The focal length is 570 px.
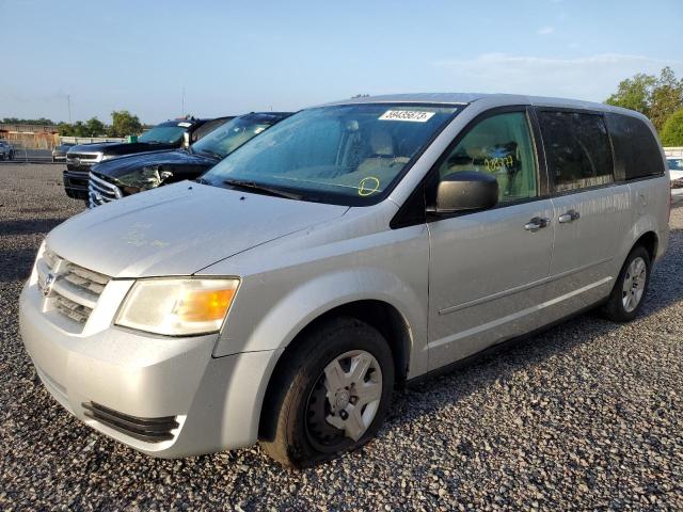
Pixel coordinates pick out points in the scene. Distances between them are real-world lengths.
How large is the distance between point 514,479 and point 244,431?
4.04 feet

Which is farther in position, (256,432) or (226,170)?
(226,170)

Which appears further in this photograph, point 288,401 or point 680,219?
point 680,219

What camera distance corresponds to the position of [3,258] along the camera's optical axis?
6.26 metres

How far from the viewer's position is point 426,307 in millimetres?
2836

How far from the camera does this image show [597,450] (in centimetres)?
283

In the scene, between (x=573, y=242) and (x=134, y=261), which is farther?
(x=573, y=242)

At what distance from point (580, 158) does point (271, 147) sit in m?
2.09

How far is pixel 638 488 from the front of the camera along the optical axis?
254 centimetres

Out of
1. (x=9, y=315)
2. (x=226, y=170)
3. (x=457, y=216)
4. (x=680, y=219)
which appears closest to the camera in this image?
(x=457, y=216)

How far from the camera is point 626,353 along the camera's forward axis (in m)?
4.13

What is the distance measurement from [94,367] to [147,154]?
4965mm

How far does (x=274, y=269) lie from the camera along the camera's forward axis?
7.41ft

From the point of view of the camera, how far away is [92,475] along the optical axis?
96.6 inches

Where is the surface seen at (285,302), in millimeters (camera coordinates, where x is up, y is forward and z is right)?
(-185, 2283, -224)

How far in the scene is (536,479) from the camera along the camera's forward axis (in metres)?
2.57

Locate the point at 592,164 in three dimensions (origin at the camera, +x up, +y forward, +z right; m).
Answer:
(0.64, 4.03, 1.77)

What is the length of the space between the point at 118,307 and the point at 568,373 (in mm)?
2846

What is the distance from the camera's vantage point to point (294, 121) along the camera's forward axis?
12.9 feet

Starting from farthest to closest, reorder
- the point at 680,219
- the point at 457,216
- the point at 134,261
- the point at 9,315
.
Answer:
the point at 680,219
the point at 9,315
the point at 457,216
the point at 134,261

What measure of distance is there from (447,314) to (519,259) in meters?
0.64

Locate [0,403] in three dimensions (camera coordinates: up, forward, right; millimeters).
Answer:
(-787, 3043, -1816)

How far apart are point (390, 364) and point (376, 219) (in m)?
0.70
